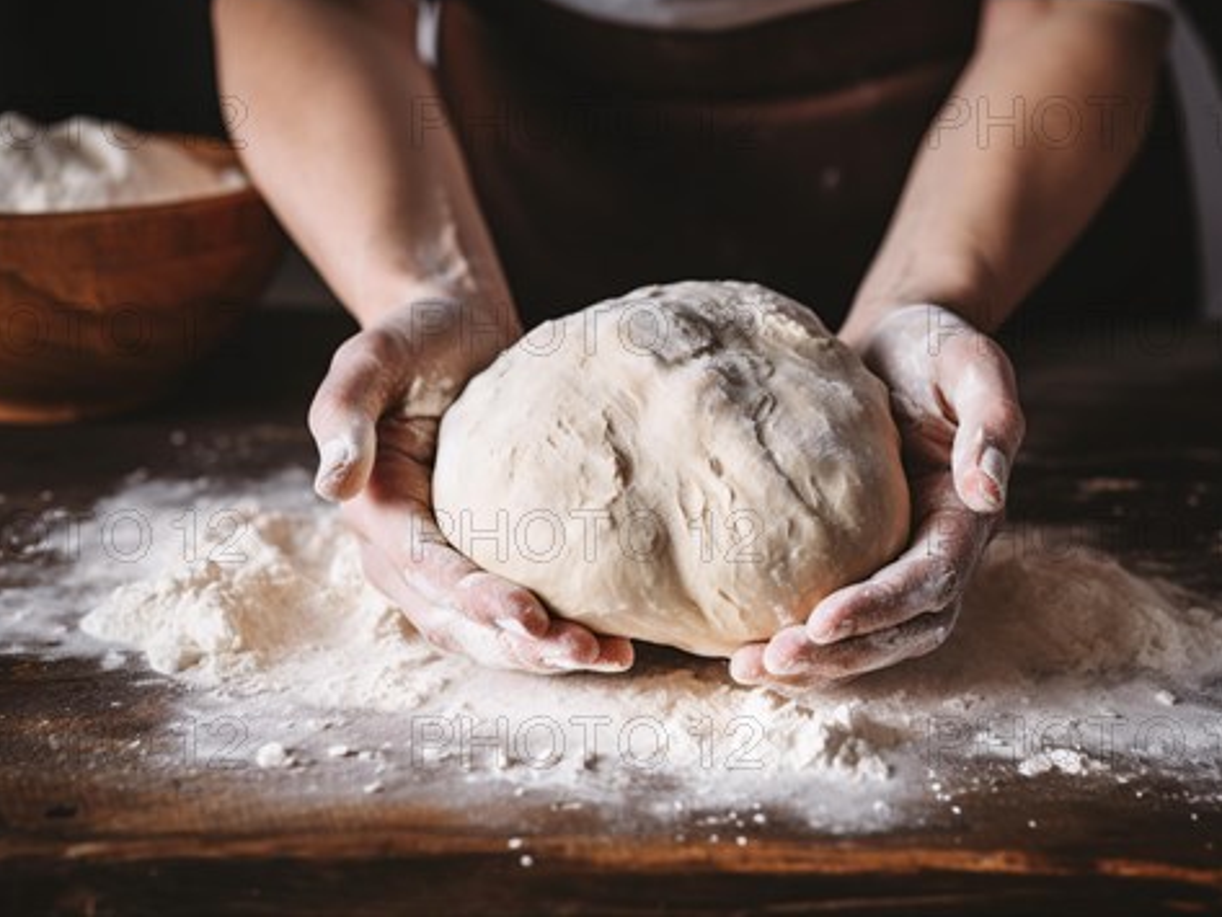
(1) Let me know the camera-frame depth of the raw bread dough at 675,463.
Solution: 36 inches.
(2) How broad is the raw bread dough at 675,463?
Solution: I'd say 8 inches.
